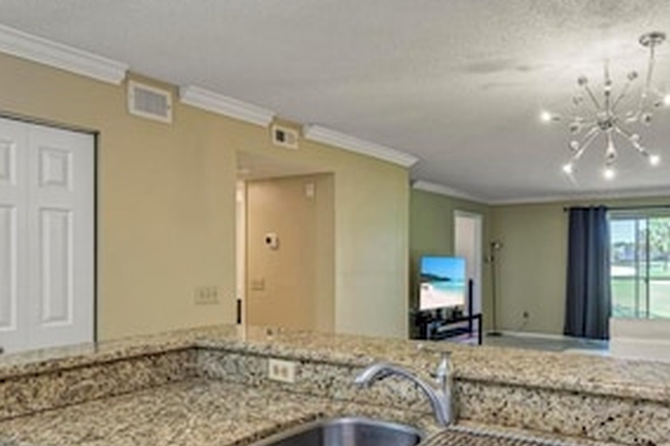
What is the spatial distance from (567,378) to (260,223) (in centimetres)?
473

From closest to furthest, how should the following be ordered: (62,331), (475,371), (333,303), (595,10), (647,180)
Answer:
1. (475,371)
2. (595,10)
3. (62,331)
4. (333,303)
5. (647,180)

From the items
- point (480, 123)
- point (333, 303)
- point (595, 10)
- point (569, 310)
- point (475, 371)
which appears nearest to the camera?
point (475, 371)

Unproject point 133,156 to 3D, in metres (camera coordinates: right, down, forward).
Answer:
(-1.05, -0.35, 3.60)

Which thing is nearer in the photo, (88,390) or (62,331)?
(88,390)

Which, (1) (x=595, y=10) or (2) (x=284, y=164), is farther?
(2) (x=284, y=164)

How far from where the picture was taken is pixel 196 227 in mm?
3904

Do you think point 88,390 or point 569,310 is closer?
point 88,390

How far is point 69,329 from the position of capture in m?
3.30

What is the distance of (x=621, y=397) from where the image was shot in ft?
3.64

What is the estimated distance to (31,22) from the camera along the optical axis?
2955 mm

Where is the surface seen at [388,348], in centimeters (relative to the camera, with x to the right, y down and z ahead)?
(18, 40, 178)

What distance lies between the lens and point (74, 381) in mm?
1789

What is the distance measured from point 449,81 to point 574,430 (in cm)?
250

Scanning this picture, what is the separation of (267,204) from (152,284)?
2.16 metres

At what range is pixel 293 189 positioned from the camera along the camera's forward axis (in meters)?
5.44

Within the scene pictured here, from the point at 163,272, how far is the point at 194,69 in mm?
1186

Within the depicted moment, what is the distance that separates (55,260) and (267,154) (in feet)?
5.28

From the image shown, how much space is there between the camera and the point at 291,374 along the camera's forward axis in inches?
70.2

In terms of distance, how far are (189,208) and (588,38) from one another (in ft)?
8.38

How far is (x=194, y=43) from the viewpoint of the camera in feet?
10.1

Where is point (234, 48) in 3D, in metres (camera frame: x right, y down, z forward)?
(-0.44, -0.85, 3.09)

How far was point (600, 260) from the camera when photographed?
303 inches
